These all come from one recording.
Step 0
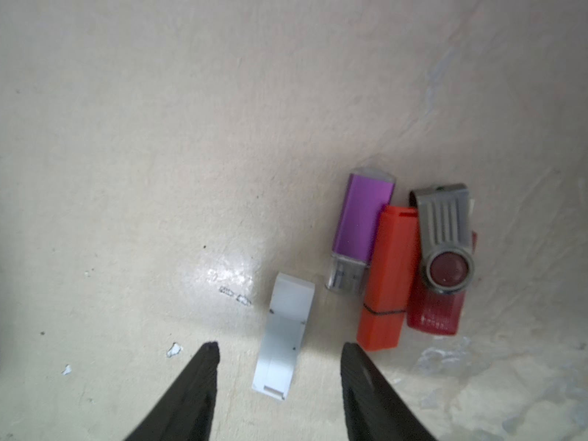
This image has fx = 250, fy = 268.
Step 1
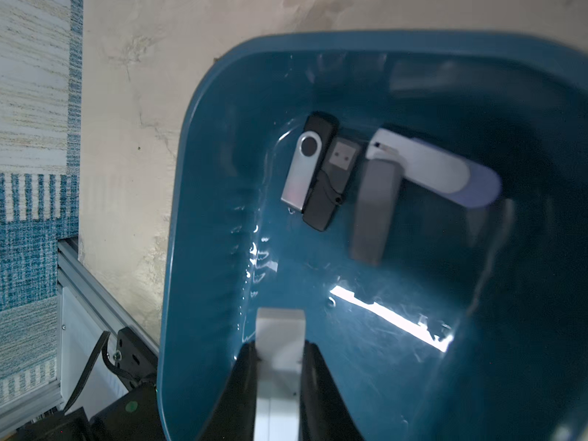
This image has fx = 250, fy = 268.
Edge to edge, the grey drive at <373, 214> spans 1.9 cm.
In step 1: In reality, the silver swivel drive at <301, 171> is 1.8 cm wide.
